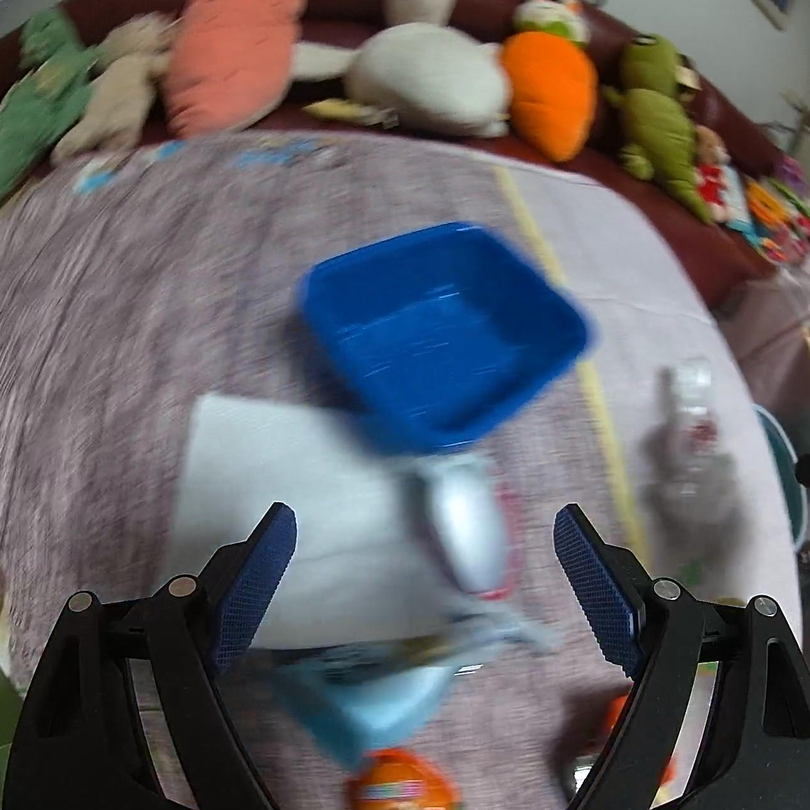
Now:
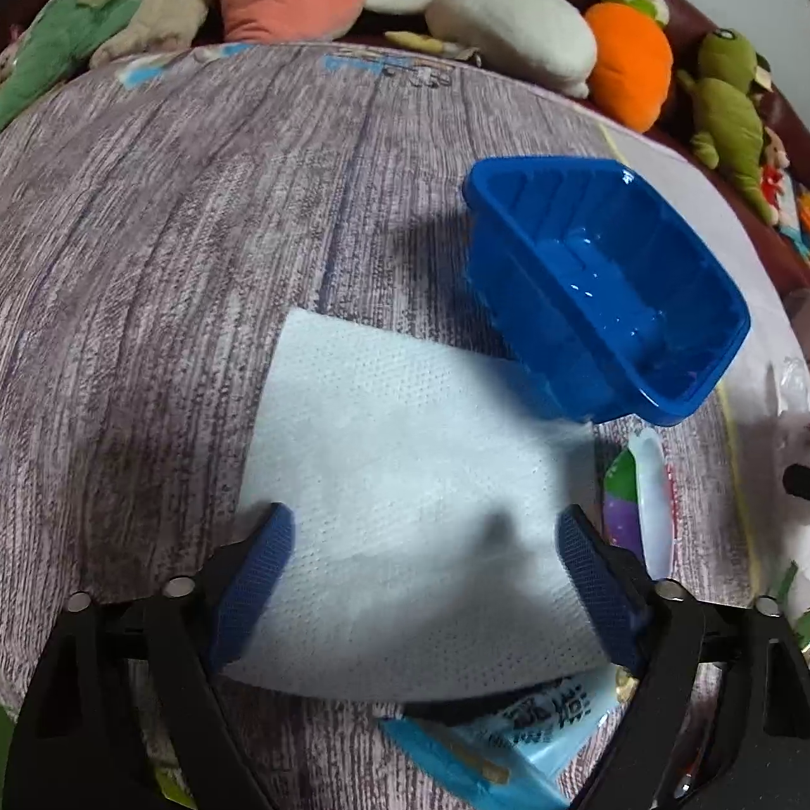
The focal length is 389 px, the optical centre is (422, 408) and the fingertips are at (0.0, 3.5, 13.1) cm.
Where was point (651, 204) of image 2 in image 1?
[496, 253]
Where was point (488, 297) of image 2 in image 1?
[337, 371]
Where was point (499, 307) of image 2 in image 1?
[348, 375]
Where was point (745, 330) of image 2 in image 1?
[586, 351]
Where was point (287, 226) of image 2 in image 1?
[203, 328]
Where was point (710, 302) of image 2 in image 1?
[559, 329]
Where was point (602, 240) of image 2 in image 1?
[470, 290]
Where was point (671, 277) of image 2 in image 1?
[523, 313]
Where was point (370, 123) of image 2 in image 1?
[272, 219]
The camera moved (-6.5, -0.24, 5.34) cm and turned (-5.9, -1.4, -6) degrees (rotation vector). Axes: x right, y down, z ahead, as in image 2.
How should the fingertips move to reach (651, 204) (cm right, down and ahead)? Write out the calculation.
Same point in image 1: (496, 253)
Lens distortion: too large to triangulate
Depth ≈ 17.6 cm
Right of the camera ≈ 13.4 cm
Down from the camera ≈ -12.0 cm
Offset = (right, down, depth) - fingertips = (13.4, -12.0, 17.6) - (0.0, 3.5, 13.1) = (13.4, -15.5, 4.5) cm
Between the fingers? no
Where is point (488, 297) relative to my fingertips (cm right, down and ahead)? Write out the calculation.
Same point in image 1: (337, 371)
Lens distortion: small
Without the rotation = (337, 371) rotated by (5.9, 1.4, 6) degrees = (352, 322)
Disparity in x = 352 - 488 = -136 px
Pixels from centre = 352 - 422 = -70 px
Depth = (focal length · move right - pixels from centre · move ahead) / disparity = (389 · (-6.5) - (-70) · 5.34) / (-136) = (-2528.5 - (-373.8)) / (-136) = -2154.7 / (-136) = 15.8 cm
Right of the camera ≈ 2.8 cm
Down from the camera ≈ -4.7 cm
Offset = (right, down, depth) - fingertips = (2.8, -4.7, 15.8) - (0.0, 3.5, 13.1) = (2.8, -8.2, 2.7) cm
Between the fingers? no
